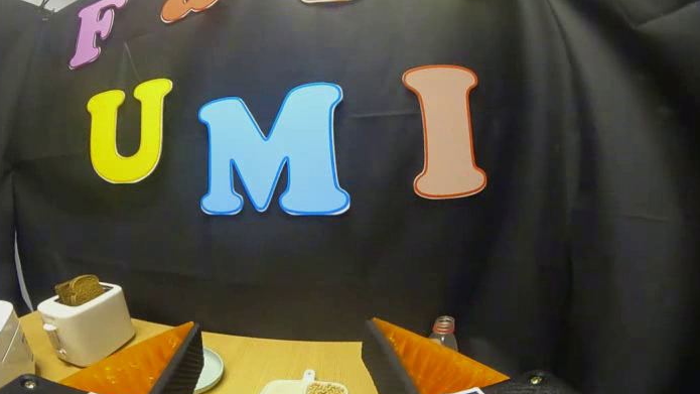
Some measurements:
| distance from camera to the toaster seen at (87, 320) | 18 inches |
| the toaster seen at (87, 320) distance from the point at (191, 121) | 23 inches |
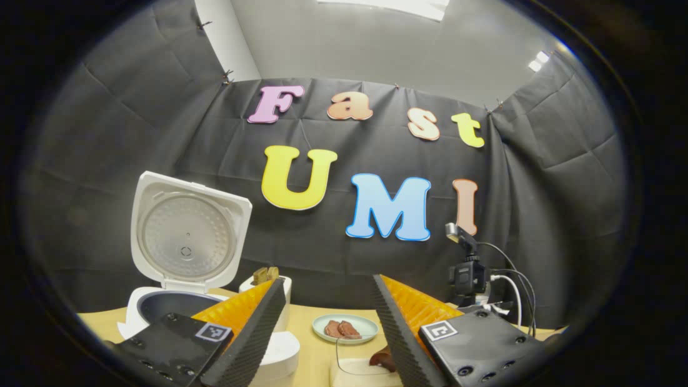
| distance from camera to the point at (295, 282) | 31 inches |
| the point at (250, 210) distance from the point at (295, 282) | 22 inches |
